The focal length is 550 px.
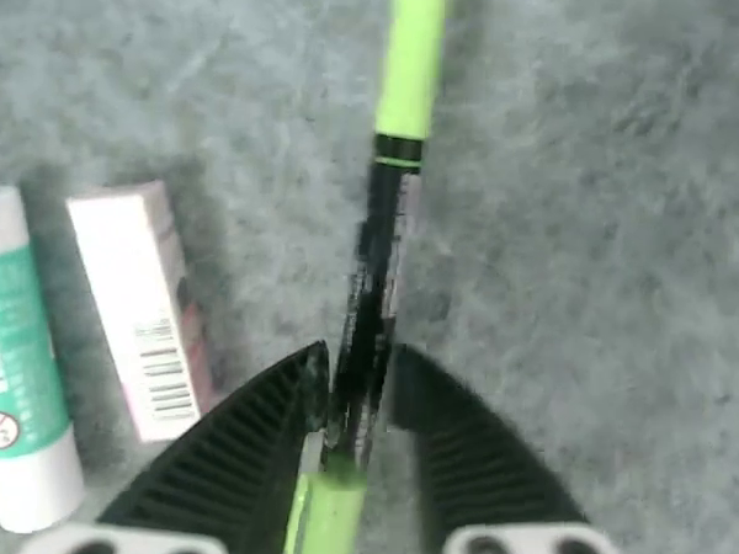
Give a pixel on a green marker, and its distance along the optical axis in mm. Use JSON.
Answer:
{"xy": [410, 53], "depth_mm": 111}

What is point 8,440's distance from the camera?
0.13m

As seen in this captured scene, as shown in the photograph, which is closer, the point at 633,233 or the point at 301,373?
the point at 301,373

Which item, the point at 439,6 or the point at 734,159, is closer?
the point at 439,6

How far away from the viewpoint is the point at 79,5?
0.12 metres

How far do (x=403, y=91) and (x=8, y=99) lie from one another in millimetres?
85

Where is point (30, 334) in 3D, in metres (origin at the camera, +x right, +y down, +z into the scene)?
(-0.075, 0.013, 0.124)

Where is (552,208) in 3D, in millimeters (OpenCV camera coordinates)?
(44, -17, 134)

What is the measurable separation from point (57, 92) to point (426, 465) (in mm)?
108

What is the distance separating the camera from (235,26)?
0.12 meters

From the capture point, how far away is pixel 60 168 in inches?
4.95

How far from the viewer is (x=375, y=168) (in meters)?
0.12

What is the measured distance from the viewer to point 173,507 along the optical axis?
0.267ft

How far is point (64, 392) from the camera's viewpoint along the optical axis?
0.14m

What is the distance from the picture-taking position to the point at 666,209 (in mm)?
135

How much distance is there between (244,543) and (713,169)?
13.0 centimetres

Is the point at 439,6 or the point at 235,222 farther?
the point at 235,222
